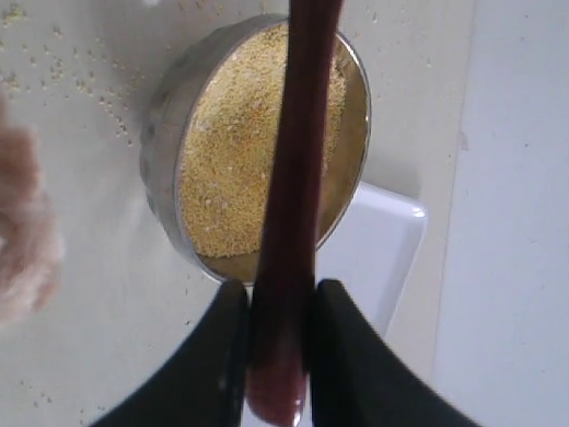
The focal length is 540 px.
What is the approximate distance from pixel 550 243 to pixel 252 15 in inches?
15.04

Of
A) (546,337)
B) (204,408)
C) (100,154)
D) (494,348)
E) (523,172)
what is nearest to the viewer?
(204,408)

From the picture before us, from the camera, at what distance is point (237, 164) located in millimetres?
287

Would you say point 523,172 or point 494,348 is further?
point 494,348

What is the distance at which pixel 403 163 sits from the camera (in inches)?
19.15

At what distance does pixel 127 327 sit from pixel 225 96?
149 millimetres

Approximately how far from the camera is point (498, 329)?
613 millimetres

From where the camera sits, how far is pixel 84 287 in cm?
28.6

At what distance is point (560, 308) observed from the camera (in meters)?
0.547

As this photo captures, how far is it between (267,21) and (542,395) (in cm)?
54.5

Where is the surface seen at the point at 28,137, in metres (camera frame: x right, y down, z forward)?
(-0.059, -0.018, 0.124)

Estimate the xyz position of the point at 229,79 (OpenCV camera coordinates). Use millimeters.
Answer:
(-26, -63, 250)

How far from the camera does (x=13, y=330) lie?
0.871ft

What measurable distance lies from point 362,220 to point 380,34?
0.512 feet

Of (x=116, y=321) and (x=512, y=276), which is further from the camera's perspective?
(x=512, y=276)

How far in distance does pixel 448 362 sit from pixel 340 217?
1.472 feet

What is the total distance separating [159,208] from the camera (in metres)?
0.242

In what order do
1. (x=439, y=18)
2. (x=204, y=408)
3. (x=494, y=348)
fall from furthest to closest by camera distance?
(x=494, y=348) → (x=439, y=18) → (x=204, y=408)

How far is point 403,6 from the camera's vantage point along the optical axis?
0.407m

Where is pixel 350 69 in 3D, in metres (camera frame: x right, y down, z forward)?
(0.036, -0.078, 0.289)

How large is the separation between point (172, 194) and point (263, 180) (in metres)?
0.086

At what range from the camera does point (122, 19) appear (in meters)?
0.248

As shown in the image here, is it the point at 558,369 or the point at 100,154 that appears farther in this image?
the point at 558,369
